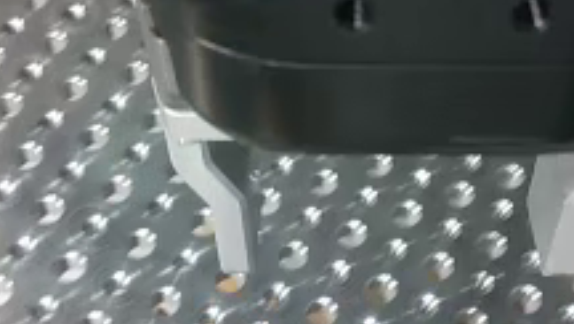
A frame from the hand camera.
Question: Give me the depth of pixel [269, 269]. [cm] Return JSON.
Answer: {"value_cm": 23.7}

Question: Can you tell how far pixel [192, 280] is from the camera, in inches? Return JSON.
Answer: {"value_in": 9.2}

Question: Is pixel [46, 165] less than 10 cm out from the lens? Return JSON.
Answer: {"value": false}

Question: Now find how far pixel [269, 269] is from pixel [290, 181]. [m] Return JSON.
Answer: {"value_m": 0.032}

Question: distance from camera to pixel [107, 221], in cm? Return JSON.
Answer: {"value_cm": 24.0}

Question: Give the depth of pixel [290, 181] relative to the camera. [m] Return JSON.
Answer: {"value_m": 0.254}

